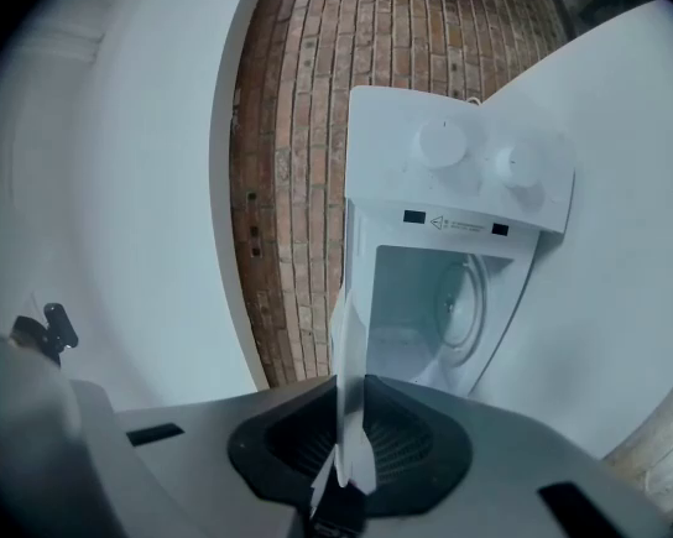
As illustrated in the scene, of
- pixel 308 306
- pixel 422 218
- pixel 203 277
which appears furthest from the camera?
pixel 308 306

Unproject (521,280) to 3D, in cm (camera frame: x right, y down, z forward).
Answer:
(24.0, 0.9, 17.6)

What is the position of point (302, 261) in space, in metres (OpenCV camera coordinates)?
(-0.119, -0.026, 0.654)

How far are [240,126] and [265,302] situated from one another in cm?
64.7

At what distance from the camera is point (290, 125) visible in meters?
0.519

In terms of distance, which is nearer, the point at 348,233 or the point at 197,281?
the point at 348,233

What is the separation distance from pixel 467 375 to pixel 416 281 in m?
0.259

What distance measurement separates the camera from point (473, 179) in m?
0.128

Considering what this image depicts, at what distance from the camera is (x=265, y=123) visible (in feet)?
1.715

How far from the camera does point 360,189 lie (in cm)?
15.0

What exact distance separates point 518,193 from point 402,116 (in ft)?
0.411

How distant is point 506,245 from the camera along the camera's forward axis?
0.167 meters

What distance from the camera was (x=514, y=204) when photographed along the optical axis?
0.411 feet

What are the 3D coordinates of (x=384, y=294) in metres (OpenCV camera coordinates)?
(0.127, 0.069, 0.486)

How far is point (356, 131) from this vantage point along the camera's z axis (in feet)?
0.446

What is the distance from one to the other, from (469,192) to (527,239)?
120 millimetres

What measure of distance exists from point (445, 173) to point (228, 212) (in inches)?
25.07

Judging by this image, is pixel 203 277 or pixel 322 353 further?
pixel 322 353

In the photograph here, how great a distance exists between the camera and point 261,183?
58.9 centimetres

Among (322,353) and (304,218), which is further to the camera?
(322,353)

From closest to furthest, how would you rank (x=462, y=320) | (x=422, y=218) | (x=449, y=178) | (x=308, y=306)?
(x=449, y=178) → (x=422, y=218) → (x=462, y=320) → (x=308, y=306)

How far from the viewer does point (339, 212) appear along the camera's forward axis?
583 mm

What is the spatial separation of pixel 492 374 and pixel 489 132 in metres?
0.339
